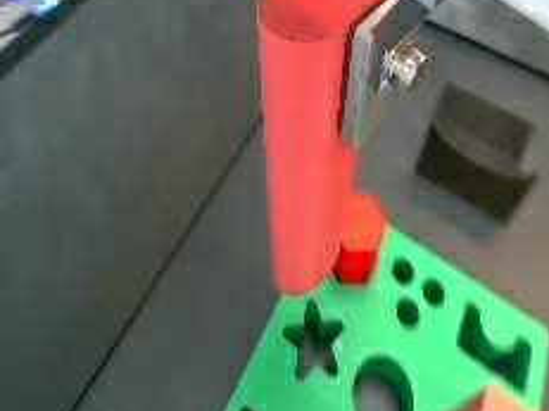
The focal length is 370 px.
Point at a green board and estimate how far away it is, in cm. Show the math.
Location: (424, 329)
Opposite edges: (260, 344), (547, 344)
Size in the image = 547 - 260 = 287 px
Actual size ≈ 26.3 cm
Depth = focal length × actual size / size in the image = 370 × 26.3 / 287 = 33.9 cm
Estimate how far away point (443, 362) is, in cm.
33.0
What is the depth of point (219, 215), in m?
0.455
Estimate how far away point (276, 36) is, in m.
0.129
